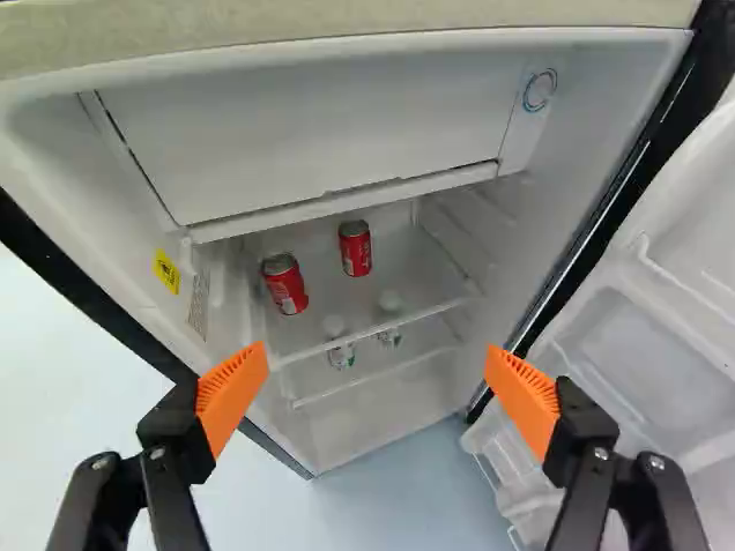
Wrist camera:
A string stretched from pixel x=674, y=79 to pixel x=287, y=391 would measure 64.0cm.
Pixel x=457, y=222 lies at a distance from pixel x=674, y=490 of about 47.9cm.
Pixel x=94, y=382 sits 85.8cm from the camera.
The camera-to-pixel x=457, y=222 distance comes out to 52.1cm.
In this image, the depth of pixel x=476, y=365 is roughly 58.3cm.
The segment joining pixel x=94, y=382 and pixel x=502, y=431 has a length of 115.9cm.
